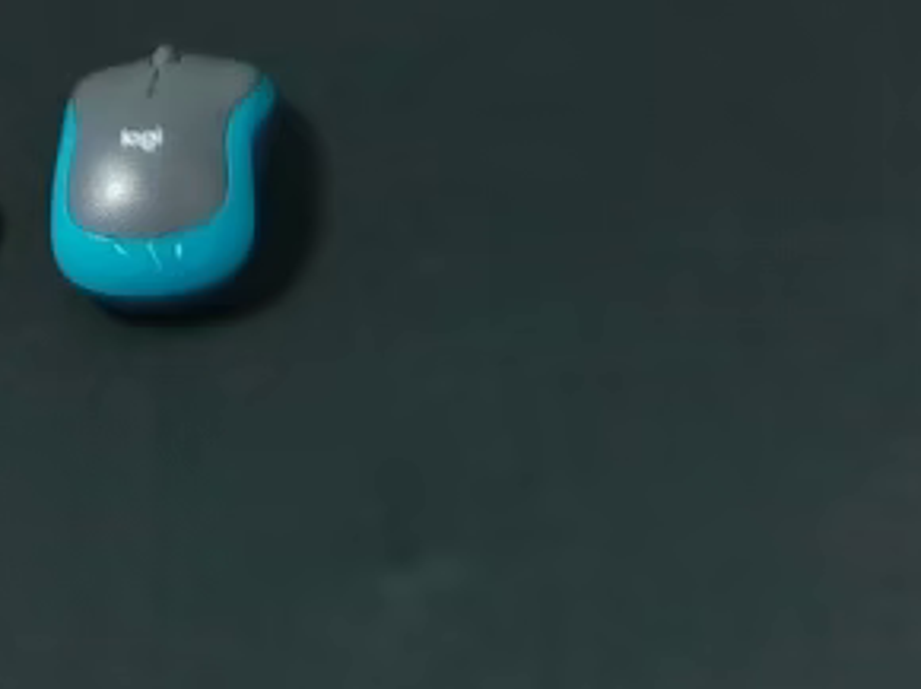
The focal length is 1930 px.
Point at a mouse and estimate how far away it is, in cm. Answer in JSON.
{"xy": [160, 176], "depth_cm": 49.7}
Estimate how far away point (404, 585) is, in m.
0.443
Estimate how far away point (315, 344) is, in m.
0.498
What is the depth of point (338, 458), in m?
0.471
